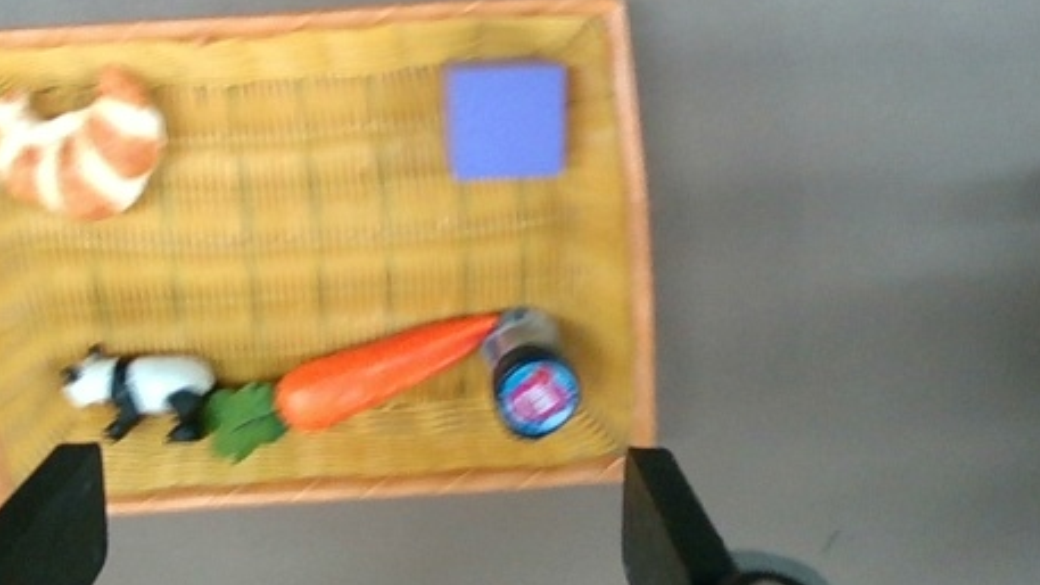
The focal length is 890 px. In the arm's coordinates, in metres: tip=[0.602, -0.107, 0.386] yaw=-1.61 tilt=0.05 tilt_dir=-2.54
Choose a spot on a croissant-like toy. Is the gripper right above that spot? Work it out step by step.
Croissant-like toy: pixel (80, 162)
Spot straight below the gripper: (382, 186)
Offset right in the picture ≈ -0.168 m
Offset up in the picture ≈ 0.025 m
Picture right, in the arm's axes = (cos(yaw), sin(yaw)) = (cos(-1.61), sin(-1.61)) = (-0.039, -0.999)
Picture up, in the arm's axes = (-sin(yaw), cos(yaw)) = (0.999, -0.039)
Move = offset right · picture right + offset up · picture up = -0.168 · (-0.039, -0.999) + 0.025 · (0.999, -0.039) = (0.032, 0.167) m
Goal = tip + move = (0.602, -0.107) + (0.032, 0.167) = (0.634, 0.060) m
Distance to move = √(0.032² + 0.167²) = 0.170 m
Lined up (within 0.02 m)? 0.170 ≥ 0.02, so no
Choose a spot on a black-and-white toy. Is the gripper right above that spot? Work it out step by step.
Black-and-white toy: pixel (142, 385)
Spot straight below the gripper: (382, 186)
Offset right in the picture ≈ -0.148 m
Offset up in the picture ≈ -0.113 m
Picture right, in the arm's axes = (cos(yaw), sin(yaw)) = (cos(-1.61), sin(-1.61)) = (-0.039, -0.999)
Picture up, in the arm's axes = (-sin(yaw), cos(yaw)) = (0.999, -0.039)
Move = offset right · picture right + offset up · picture up = -0.148 · (-0.039, -0.999) + (-0.113) · (0.999, -0.039) = (-0.107, 0.152) m
Goal = tip + move = (0.602, -0.107) + (-0.107, 0.152) = (0.495, 0.045) m
Distance to move = √((-0.107)² + 0.152²) = 0.186 m
Lined up (within 0.02 m)? 0.186 ≥ 0.02, so no
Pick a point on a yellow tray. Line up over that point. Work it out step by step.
Yellow tray: pixel (303, 226)
Spot straight below the gripper: (382, 186)
Offset right in the picture ≈ -0.050 m
Offset up in the picture ≈ -0.024 m
Picture right, in the arm's axes = (cos(yaw), sin(yaw)) = (cos(-1.61), sin(-1.61)) = (-0.039, -0.999)
Picture up, in the arm's axes = (-sin(yaw), cos(yaw)) = (0.999, -0.039)
Move = offset right · picture right + offset up · picture up = -0.050 · (-0.039, -0.999) + (-0.024) · (0.999, -0.039) = (-0.022, 0.051) m
Goal = tip + move = (0.602, -0.107) + (-0.022, 0.051) = (0.580, -0.056) m
Distance to move = √((-0.022)² + 0.051²) = 0.056 m
Lined up already (within 0.02 m)? 0.056 ≥ 0.02, so no
